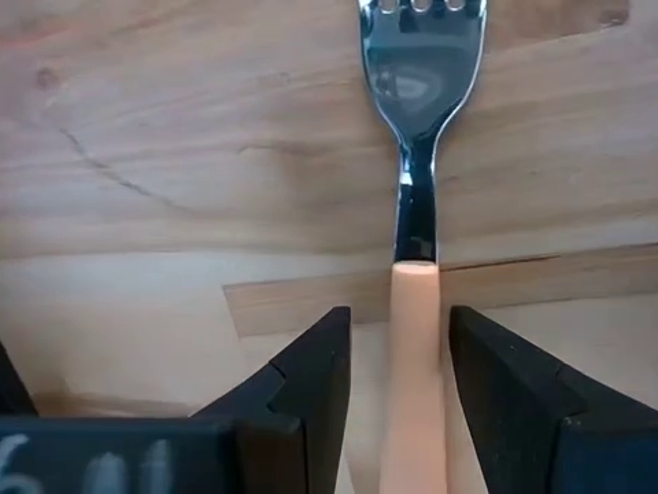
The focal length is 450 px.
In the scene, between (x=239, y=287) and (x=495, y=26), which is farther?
(x=239, y=287)

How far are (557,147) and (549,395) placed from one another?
5.2cm

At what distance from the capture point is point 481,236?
3.95 inches

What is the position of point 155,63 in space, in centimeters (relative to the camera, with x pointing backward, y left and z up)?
(-10.6, 4.0, 4.2)

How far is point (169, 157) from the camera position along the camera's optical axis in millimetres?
115

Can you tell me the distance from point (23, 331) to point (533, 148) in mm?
166

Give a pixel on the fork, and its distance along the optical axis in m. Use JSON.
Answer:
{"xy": [411, 205], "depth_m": 0.096}

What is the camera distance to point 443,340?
0.11m

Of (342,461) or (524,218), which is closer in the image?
(524,218)

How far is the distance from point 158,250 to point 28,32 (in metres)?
0.06

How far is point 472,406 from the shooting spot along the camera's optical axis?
0.09 meters

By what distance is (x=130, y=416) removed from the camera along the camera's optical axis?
0.524 ft

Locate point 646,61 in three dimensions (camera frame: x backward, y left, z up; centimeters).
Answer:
(-7.8, -6.0, 3.5)

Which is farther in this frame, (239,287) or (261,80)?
(239,287)

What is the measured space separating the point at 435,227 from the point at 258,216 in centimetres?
4.5

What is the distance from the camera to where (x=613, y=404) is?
0.06 meters

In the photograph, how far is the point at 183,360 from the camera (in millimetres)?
143

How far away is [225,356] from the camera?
0.451ft
